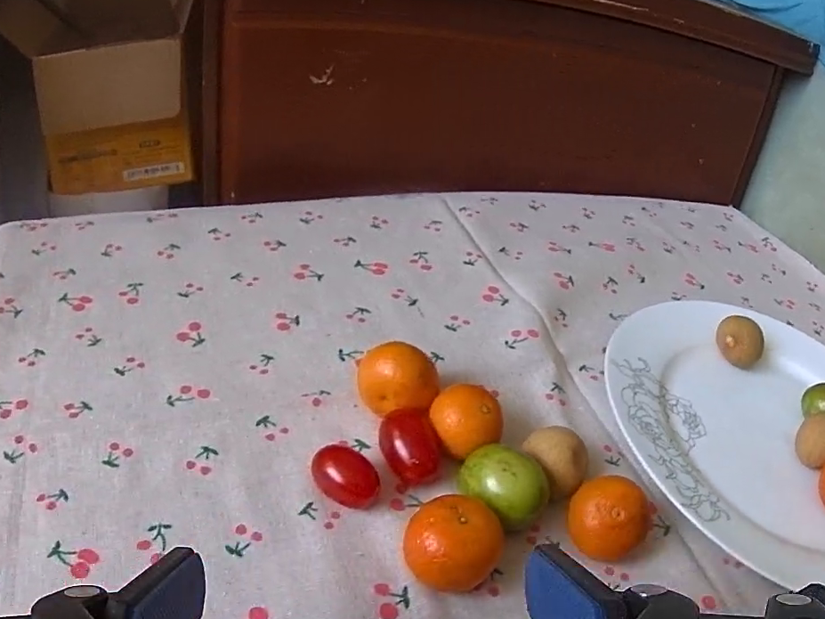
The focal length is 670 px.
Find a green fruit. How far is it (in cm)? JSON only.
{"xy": [506, 479], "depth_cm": 22.1}
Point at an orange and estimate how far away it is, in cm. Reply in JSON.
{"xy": [452, 543], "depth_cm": 20.3}
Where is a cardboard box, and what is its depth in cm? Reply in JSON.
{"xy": [106, 61], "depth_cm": 44.7}
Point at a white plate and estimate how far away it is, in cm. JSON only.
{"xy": [704, 427], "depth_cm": 28.2}
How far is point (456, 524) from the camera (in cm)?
20.6
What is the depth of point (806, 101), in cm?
42.4
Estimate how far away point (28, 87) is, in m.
0.468
